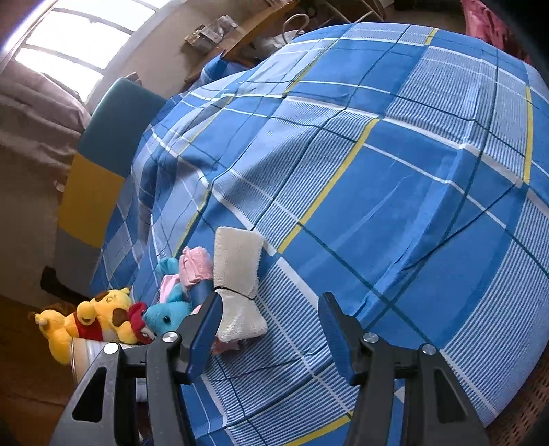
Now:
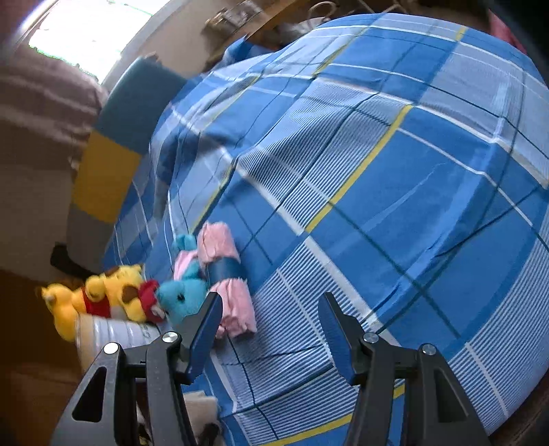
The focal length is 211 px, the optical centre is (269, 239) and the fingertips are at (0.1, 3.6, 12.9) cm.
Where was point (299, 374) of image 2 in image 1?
[282, 386]
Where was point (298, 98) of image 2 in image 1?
[269, 118]
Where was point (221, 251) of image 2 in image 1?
[200, 275]
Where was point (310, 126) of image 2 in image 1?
[280, 147]
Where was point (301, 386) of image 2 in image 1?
[285, 397]
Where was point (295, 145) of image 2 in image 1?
[266, 168]
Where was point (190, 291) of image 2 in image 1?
[175, 313]
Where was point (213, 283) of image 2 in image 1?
[195, 305]
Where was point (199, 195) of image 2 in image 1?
[179, 219]
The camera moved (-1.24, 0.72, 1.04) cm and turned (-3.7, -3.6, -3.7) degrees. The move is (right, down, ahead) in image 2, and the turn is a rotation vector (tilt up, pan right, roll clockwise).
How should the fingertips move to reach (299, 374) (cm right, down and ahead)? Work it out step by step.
Same point in image 1: (282, 386)
Lens distortion: too large to triangulate
Depth by eye: about 14.8 cm
Right of the camera: about 2.4 cm
Down from the camera: about 11.2 cm
From the fingertips = (right, down, depth) - fingertips = (2.4, 11.2, 14.8) - (0.1, 3.6, 12.9) = (2.3, 7.6, 1.9) cm
Is that point where the fingertips would close? no
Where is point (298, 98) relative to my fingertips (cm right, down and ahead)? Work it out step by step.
Same point in image 1: (269, 118)
Lens distortion: too large to triangulate
Depth by eye: about 23.9 cm
Right of the camera: about 3.9 cm
Down from the camera: about -19.2 cm
From the fingertips = (right, down, depth) - fingertips = (3.9, -19.2, 23.9) - (0.1, 3.6, 12.9) = (3.8, -22.8, 11.0) cm
Is that point where the fingertips would close? no
